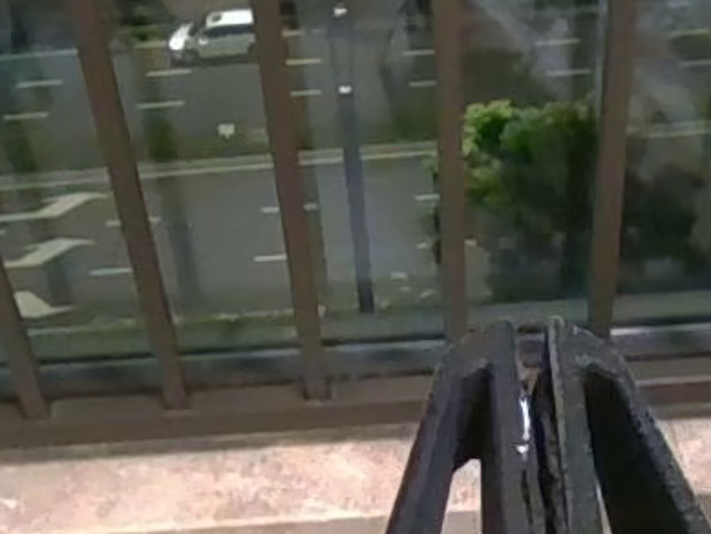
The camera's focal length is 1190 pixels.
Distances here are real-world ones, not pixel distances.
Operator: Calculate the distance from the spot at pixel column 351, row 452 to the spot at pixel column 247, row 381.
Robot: 0.117 metres
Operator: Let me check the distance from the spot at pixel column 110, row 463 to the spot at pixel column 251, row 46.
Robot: 0.430 metres
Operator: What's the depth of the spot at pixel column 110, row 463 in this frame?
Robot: 1.108 metres
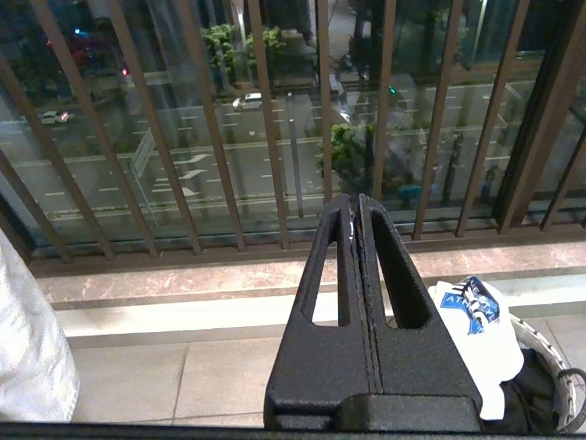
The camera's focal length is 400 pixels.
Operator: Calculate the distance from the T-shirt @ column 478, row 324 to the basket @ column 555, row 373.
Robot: 0.202 metres
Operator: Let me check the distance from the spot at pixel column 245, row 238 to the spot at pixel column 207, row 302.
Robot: 0.250 metres
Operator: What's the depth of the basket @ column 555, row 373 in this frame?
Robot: 0.815 metres
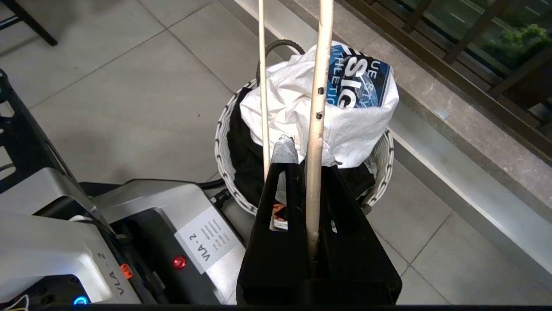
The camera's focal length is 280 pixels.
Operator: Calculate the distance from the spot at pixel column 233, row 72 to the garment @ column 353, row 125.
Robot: 0.672 metres
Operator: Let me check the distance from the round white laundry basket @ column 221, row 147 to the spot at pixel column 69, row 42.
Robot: 0.929 metres
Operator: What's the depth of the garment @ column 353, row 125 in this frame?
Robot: 0.501 metres
